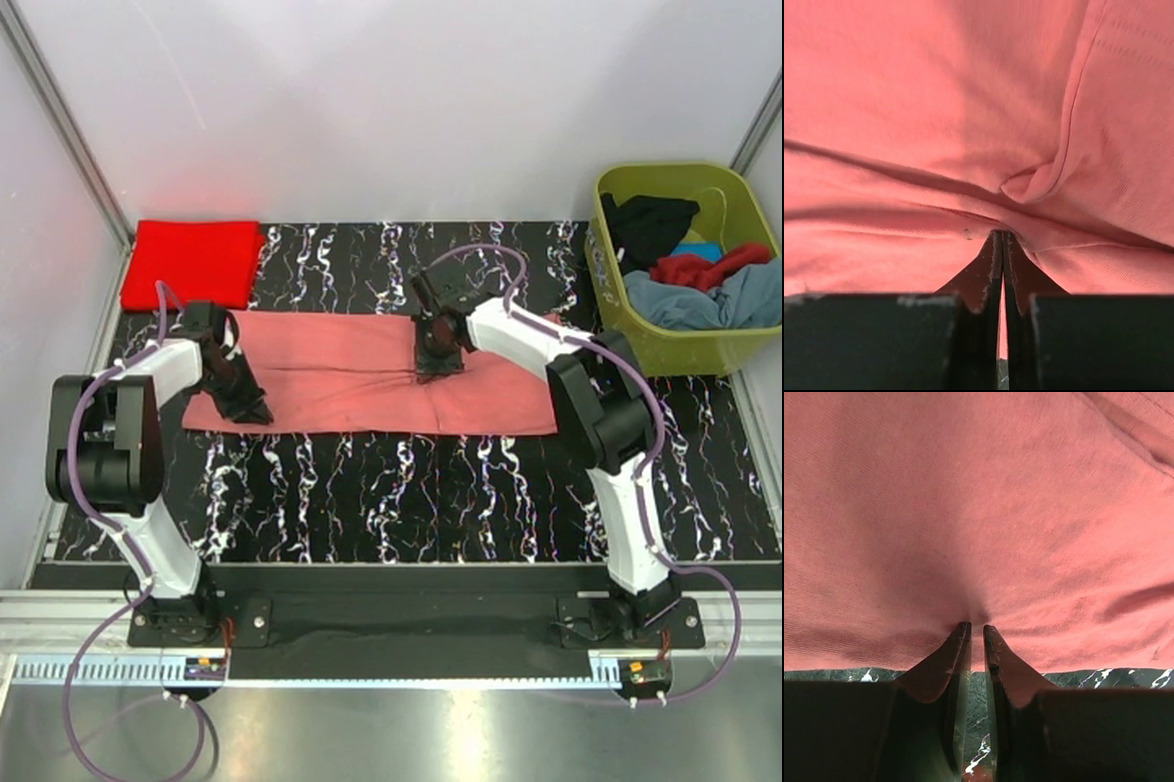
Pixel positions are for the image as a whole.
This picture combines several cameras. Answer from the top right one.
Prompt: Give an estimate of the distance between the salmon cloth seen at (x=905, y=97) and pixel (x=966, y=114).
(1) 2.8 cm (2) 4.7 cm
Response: (1) 2.8 cm

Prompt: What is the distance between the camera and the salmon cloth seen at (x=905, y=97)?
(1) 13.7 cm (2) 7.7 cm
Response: (1) 13.7 cm

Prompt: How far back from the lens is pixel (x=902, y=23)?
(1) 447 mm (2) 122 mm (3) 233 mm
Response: (2) 122 mm

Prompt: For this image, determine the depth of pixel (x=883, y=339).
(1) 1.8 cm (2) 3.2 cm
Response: (2) 3.2 cm

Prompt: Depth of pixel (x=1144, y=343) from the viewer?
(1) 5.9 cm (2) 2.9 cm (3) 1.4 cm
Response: (2) 2.9 cm

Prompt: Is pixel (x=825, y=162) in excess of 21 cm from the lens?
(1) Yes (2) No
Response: (2) No

